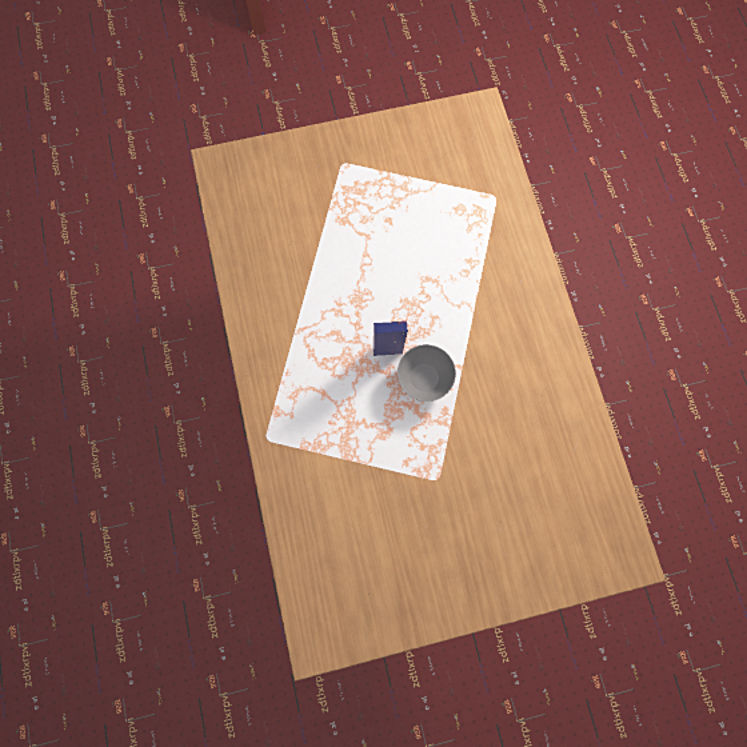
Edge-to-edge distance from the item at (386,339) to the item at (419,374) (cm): 1
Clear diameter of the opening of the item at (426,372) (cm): 10
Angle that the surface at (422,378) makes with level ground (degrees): 0
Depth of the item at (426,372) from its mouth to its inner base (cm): 4
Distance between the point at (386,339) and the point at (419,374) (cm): 12
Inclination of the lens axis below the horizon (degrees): 77
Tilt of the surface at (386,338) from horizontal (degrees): 89
